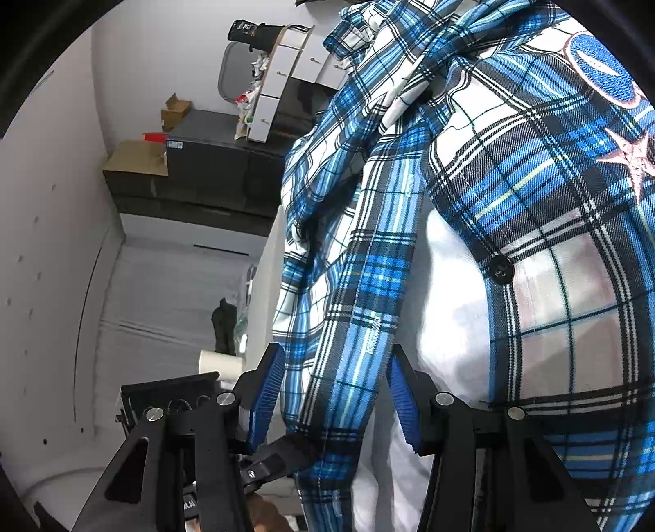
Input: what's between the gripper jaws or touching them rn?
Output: The jaws are open right by the blue and white checked fabric, with no clear grip on it.
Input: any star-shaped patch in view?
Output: Yes, a pinkish one.
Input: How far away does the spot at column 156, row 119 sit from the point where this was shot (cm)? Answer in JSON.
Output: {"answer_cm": 148.7}
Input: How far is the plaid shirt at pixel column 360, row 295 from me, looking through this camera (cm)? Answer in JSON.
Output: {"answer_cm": 12.6}
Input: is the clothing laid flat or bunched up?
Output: It's rumpled, with part of it bunched and twisted.
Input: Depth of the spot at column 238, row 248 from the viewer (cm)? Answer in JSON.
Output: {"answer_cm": 287.8}
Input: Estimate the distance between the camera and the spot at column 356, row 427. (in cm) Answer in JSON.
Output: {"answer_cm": 11.7}
